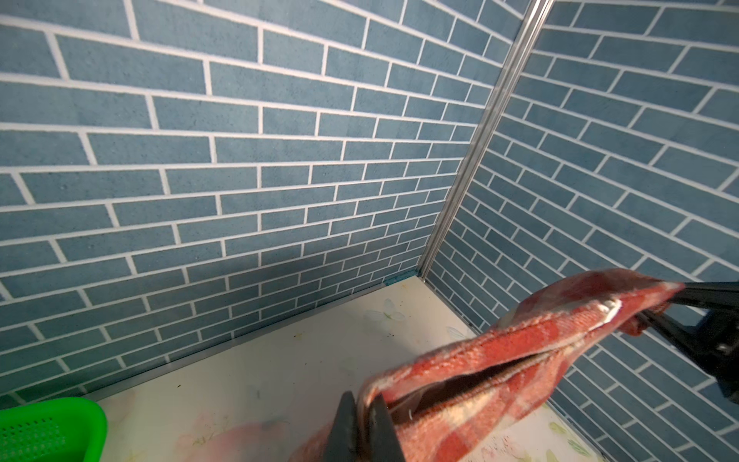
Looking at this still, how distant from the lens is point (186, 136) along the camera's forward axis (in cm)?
33.3

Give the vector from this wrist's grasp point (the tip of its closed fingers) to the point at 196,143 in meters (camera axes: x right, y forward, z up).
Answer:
(-0.217, 0.250, 0.185)

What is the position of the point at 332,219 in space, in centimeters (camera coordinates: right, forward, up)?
(-6.1, 56.6, 6.4)

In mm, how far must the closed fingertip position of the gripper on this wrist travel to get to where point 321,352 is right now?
548

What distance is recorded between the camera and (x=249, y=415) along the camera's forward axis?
0.483 meters

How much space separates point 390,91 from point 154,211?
1.374 ft

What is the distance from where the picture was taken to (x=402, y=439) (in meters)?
0.093

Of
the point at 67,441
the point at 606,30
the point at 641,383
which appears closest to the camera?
the point at 67,441

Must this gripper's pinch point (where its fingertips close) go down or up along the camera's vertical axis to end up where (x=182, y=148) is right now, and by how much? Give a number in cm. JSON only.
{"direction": "up", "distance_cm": 17.7}

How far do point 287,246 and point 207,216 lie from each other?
16.2 cm

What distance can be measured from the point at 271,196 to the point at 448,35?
0.423m

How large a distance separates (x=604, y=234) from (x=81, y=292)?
3.052 feet

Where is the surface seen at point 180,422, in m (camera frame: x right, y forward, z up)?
(-0.313, 0.451, -0.278)

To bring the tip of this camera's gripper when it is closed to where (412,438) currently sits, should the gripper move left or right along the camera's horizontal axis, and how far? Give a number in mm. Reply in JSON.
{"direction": "right", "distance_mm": 21}

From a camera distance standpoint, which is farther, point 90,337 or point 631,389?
point 631,389

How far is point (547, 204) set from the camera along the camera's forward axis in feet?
2.017

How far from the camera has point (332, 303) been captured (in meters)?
0.740

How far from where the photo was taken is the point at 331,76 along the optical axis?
0.394 m

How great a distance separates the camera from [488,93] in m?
0.629

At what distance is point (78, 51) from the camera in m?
0.249

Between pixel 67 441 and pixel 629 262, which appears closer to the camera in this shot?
pixel 67 441

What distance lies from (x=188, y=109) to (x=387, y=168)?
37.2 cm

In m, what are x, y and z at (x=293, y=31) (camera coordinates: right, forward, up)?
(-0.086, 0.335, 0.267)

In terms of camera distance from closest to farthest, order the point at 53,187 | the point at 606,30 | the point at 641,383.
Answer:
the point at 53,187 → the point at 606,30 → the point at 641,383

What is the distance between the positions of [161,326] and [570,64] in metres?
0.940

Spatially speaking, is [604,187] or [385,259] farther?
[385,259]

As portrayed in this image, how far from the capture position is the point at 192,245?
419mm
